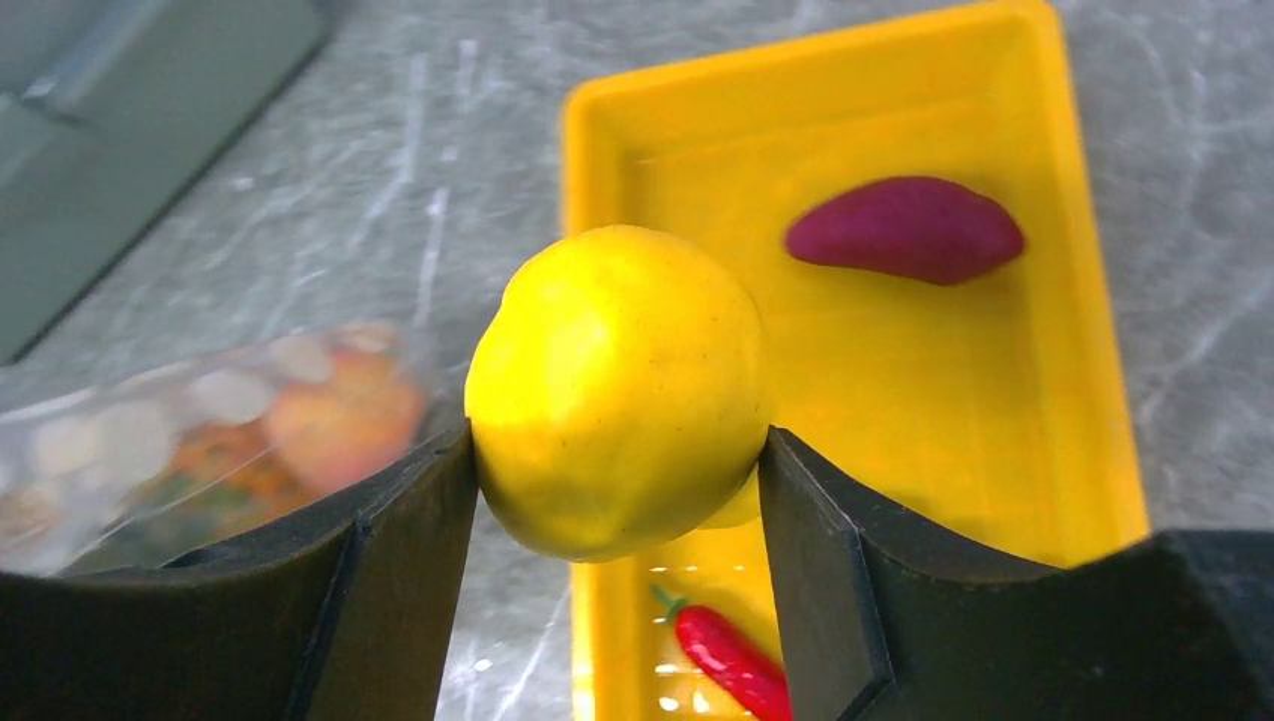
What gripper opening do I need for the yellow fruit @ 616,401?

59 mm

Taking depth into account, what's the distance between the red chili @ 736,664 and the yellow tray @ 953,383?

181 mm

